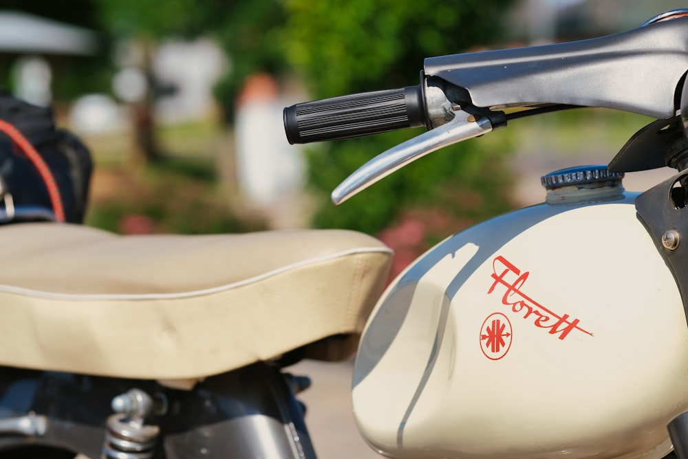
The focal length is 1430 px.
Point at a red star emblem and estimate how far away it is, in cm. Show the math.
Location: (495, 336)
Edge pixels: (493, 359), (498, 312)
Span in pixels = √((498 - 493)² + (359 - 312)²) = 47 px
Physical span ≈ 4.0 cm
Depth = focal length · physical span / span in pixels = 1430 · 4.0 / 47 = 121.7 cm
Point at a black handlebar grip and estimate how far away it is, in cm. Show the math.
Location: (354, 115)
Edge pixels: (284, 125), (424, 106)
Span in pixels = √((424 - 284)² + (125 - 106)²) = 141 px
Physical span ≈ 12.5 cm
Depth = focal length · physical span / span in pixels = 1430 · 12.5 / 141 = 126.8 cm
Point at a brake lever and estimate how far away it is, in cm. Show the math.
Location: (413, 151)
Edge pixels: (331, 195), (501, 113)
Span in pixels = √((501 - 331)² + (195 - 113)²) = 189 px
Physical span ≈ 15.9 cm
Depth = focal length · physical span / span in pixels = 1430 · 15.9 / 189 = 120.3 cm
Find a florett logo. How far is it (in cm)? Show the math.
Location: (528, 303)
Edge pixels: (492, 267), (591, 336)
Span in pixels = √((591 - 492)² + (336 - 267)²) = 121 px
Physical span ≈ 10.1 cm
Depth = focal length · physical span / span in pixels = 1430 · 10.1 / 121 = 119.4 cm
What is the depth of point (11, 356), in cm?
160.4
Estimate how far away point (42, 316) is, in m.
1.563
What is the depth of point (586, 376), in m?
1.165
